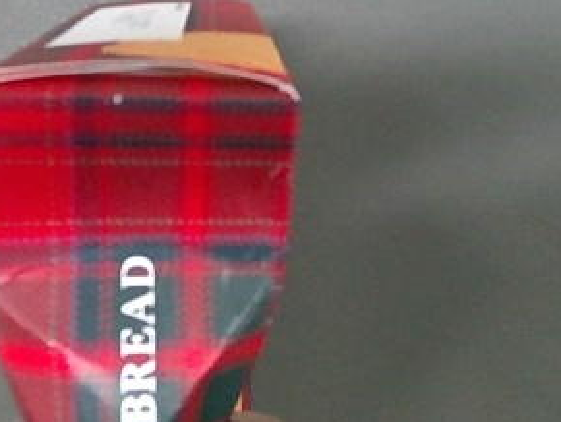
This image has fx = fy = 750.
1. Using depth, how far is the tartan carton seen at [124, 221] from the surface at [59, 248]? Answer in a sentence.
My estimate is 0.8 centimeters.
2. Using depth, how far is the surface at [409, 59] from the surface at [492, 362]? Answer in a sentence.
My estimate is 11.6 centimeters.
3. Using depth, how far is the surface at [163, 202] from the surface at [401, 151]? Answer in a sentence.
My estimate is 18.6 centimeters.
4. Using depth, how far is the surface at [204, 370] from the surface at [558, 335]? Answer in a sentence.
My estimate is 22.8 centimeters.
5. Depth reading at the tartan carton seen at [124, 221]? Tell me briefly.
8.7 centimeters, roughly.
6. In this picture, how far from the camera is the surface at [59, 248]? Tell me briefly.
8.6 centimeters, roughly.
7. which one closer to camera, the surface at [492, 362] or the surface at [163, 202]? Answer in a sentence.
It looks like the surface at [163, 202] is nearer.
